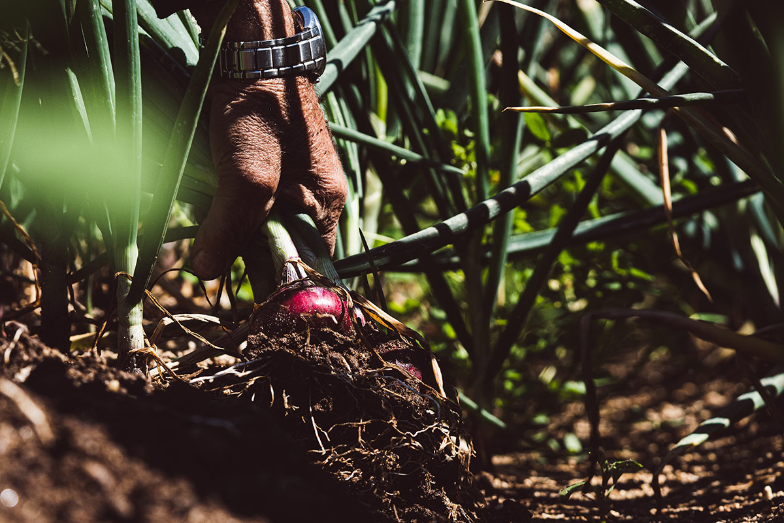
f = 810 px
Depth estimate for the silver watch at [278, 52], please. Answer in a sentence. I'd estimate 54.8 cm.
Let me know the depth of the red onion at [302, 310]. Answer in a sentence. It's 51.2 cm away.
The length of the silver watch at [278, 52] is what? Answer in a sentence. It measures roughly 7.2 cm.
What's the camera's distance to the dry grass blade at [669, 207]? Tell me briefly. About 61.0 cm from the camera.
